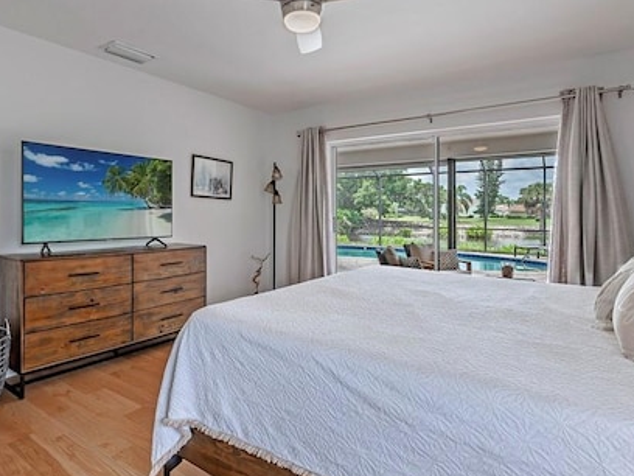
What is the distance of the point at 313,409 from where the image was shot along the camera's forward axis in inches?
54.4

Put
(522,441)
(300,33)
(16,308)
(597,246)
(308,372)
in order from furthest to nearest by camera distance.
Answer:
1. (597,246)
2. (16,308)
3. (300,33)
4. (308,372)
5. (522,441)

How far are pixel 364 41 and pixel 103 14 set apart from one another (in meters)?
1.80

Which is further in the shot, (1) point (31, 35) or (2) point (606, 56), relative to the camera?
(2) point (606, 56)

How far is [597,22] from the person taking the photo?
2.83 metres

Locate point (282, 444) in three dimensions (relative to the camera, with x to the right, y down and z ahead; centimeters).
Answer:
(-13, 68, 143)

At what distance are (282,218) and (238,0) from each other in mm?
3056

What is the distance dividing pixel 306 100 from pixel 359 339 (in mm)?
3573

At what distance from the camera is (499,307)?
205 centimetres

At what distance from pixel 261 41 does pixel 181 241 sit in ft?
7.00

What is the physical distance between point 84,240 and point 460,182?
3.58 meters

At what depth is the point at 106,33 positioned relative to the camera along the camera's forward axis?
8.74 ft

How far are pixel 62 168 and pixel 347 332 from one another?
8.21ft

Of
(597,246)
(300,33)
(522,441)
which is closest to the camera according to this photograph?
(522,441)

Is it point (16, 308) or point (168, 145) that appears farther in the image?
point (168, 145)

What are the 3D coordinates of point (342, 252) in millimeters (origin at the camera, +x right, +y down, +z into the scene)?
(274, 157, 5009)

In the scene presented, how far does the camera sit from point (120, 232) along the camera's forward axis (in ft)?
10.8

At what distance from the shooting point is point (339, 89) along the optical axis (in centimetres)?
412

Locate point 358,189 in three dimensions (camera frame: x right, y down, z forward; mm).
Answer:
(454, -594, 4869)

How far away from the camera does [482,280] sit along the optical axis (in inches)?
108

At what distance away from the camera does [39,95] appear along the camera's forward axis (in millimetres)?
2798

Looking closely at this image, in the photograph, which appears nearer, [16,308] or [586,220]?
[16,308]

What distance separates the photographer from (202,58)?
3.17 m
